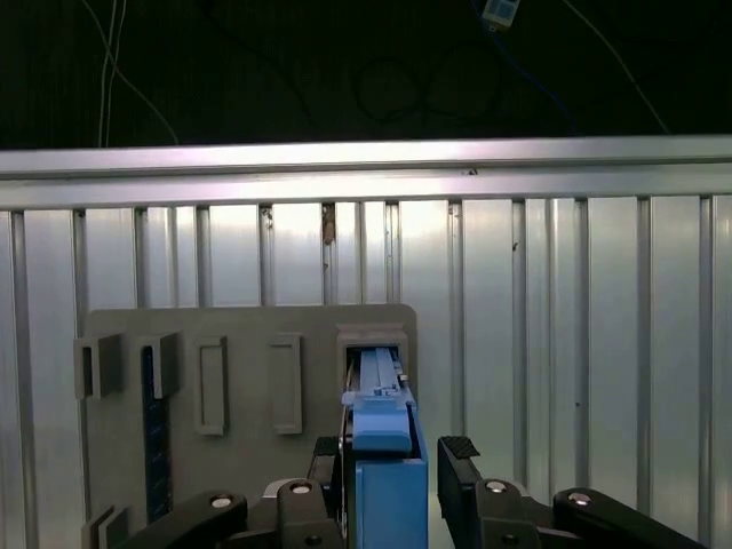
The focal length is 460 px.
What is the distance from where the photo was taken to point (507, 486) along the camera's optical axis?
0.111 m

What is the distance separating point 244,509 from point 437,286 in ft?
0.667

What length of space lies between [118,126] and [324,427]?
3.712 ft

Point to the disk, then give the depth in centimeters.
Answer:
(382, 424), 13.2 centimeters

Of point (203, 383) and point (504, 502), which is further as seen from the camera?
point (203, 383)

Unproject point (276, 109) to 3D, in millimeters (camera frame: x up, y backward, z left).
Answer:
(421, -1118, 215)

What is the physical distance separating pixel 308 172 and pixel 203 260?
88 mm

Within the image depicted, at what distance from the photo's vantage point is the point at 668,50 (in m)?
1.105

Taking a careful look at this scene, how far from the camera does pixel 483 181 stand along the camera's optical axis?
0.940 ft

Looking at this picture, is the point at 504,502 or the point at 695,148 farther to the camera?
the point at 695,148

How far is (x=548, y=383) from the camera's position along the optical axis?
29.1 cm

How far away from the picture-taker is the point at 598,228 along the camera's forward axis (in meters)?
0.288

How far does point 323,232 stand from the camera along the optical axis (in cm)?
29.2

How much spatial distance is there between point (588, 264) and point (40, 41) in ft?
4.578

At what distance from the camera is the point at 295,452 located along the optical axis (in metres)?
0.283

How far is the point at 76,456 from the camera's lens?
0.959 feet

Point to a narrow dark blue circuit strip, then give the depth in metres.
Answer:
[156,422], 0.268 metres

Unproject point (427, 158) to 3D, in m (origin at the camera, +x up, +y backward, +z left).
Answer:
(0.076, -0.284, -0.040)

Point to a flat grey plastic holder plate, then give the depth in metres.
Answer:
(245, 331), 0.280 metres

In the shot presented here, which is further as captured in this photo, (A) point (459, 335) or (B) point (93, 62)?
(B) point (93, 62)
